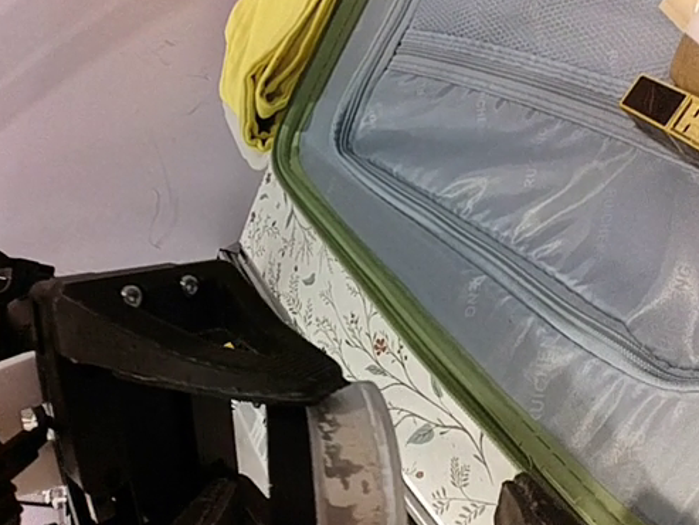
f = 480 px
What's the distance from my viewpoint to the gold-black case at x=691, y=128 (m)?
around 0.168 m
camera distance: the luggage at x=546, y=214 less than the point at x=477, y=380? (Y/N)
N
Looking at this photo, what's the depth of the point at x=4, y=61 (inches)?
around 20.5 in
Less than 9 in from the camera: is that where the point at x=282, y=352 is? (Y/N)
Y
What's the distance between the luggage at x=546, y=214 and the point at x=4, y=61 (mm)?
around 702 mm
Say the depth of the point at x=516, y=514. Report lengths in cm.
around 8.1 cm
